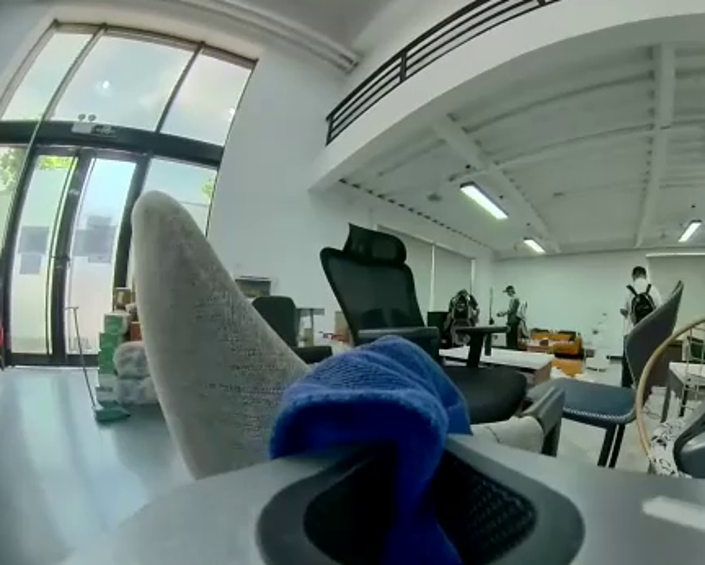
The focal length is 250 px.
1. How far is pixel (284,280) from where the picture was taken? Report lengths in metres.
3.088 metres
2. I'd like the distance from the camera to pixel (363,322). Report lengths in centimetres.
93.0 centimetres
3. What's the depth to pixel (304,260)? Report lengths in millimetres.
3238 millimetres
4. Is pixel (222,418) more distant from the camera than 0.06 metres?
yes
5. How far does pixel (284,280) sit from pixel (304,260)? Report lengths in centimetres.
36.0 centimetres
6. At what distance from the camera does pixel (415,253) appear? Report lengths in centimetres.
437.0 centimetres
